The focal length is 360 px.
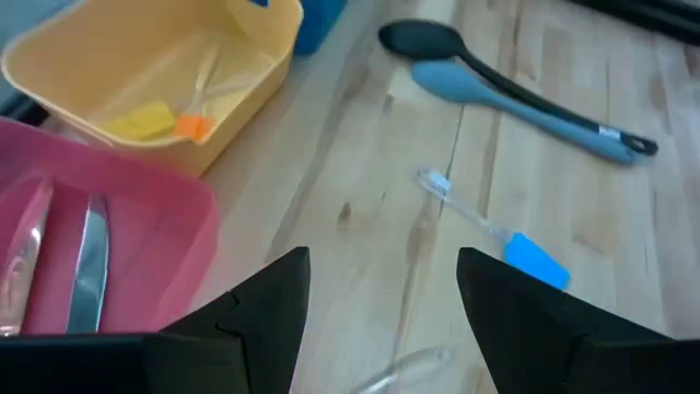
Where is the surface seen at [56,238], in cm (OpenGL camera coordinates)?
(-22.5, -2.9, -26.5)

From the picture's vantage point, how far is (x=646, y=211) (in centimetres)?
37.3

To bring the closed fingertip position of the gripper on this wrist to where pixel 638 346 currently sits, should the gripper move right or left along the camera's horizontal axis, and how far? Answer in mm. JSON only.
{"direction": "right", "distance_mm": 28}

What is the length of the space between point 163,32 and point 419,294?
0.348 meters

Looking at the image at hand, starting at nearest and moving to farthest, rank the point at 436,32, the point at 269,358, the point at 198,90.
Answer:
the point at 269,358 < the point at 198,90 < the point at 436,32

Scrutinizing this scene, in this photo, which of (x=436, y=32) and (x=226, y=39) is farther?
(x=436, y=32)

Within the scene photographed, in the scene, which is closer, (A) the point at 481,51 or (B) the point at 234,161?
(B) the point at 234,161

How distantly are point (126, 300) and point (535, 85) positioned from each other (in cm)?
48.4

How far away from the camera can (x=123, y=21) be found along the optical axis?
305mm

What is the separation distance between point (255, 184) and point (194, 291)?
102mm

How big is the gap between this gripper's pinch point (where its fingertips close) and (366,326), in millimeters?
183

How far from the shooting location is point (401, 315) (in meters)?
0.283

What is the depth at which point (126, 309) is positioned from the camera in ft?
0.827

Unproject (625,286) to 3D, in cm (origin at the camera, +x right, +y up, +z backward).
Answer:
(25.4, -8.0, -32.7)

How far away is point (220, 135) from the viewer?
289 mm

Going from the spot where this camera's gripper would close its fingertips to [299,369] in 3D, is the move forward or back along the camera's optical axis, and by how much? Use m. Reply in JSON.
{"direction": "forward", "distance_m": 0.144}

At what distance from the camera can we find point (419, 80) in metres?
0.405

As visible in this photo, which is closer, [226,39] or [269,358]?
[269,358]

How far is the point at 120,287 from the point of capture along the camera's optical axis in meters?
0.258

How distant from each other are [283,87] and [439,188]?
192 mm

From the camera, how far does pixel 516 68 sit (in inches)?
17.67

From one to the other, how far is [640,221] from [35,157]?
552mm

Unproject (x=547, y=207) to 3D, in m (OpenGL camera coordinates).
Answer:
(0.196, -0.007, -0.355)

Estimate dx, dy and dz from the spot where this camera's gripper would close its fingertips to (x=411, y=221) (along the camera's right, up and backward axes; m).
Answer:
(0.043, 0.000, -0.214)

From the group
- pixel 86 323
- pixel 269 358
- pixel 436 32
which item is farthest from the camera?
pixel 436 32

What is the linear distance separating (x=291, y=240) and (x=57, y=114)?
0.183 metres

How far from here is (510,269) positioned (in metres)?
0.089
